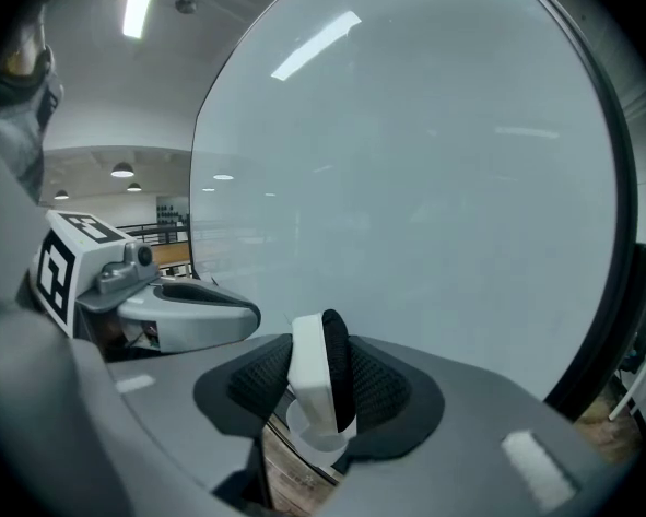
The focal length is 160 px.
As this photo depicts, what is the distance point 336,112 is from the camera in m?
0.117

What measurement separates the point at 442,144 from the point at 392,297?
10.8 centimetres

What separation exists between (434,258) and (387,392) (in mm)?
81

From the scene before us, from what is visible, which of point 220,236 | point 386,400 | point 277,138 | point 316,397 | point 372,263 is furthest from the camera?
point 220,236

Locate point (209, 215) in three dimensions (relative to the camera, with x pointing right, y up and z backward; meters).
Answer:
(-0.331, 0.124, -0.415)

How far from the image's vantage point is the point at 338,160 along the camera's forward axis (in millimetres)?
127

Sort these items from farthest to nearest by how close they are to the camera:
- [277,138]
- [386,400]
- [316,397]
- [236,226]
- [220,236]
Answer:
[220,236] > [236,226] > [277,138] > [316,397] > [386,400]

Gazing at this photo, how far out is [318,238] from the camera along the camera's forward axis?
15.7 cm

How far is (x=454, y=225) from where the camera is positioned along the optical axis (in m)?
0.081

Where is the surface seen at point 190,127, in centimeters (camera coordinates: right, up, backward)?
(-174.5, 174.0, -146.0)

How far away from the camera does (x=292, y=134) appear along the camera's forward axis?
0.516 ft

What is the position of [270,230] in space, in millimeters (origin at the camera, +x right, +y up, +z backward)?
(-69, 38, -210)

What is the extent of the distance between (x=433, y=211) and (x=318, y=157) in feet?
0.361

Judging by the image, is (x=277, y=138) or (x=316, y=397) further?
(x=277, y=138)

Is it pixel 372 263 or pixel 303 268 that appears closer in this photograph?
pixel 372 263

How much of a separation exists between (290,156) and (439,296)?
19.2 cm

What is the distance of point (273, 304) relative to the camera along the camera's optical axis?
0.764 feet

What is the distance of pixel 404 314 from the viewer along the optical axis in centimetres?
11.1

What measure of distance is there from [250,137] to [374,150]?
0.223m

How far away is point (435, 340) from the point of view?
0.096 m

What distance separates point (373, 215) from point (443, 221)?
4.8 centimetres

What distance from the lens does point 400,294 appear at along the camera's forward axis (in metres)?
0.112

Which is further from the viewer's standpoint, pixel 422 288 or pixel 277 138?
pixel 277 138
